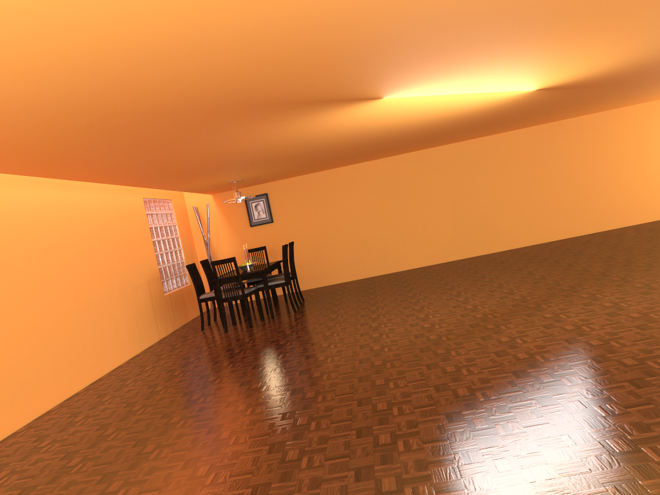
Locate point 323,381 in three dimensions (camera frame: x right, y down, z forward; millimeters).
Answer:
(-43, 850, 3632)

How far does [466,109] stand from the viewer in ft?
16.9

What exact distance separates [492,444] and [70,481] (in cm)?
203

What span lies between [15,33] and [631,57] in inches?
163

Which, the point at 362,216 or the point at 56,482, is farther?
the point at 362,216

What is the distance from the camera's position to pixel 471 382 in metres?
3.04

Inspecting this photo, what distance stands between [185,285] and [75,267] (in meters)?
2.94

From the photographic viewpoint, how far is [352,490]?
6.98 ft

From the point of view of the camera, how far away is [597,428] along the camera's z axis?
7.27 ft

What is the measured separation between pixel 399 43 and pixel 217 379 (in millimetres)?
2770

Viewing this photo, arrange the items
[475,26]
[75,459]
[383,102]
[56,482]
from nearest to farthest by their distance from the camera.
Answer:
[475,26], [56,482], [75,459], [383,102]

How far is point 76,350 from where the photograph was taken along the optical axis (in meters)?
4.92

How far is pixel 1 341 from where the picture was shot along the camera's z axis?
157 inches

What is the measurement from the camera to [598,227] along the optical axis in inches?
331

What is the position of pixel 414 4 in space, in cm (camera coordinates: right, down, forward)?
(31, -90, 210)

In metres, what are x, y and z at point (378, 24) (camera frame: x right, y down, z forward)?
(0.19, -0.88, 2.26)

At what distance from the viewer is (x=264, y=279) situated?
6.53m

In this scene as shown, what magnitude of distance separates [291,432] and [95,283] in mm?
3392

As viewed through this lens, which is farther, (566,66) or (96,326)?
(96,326)

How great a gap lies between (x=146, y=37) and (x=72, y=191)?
3.96 meters

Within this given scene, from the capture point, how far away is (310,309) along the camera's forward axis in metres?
6.69

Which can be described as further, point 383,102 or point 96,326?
point 96,326

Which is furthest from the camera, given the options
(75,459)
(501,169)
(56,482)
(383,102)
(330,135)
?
(501,169)
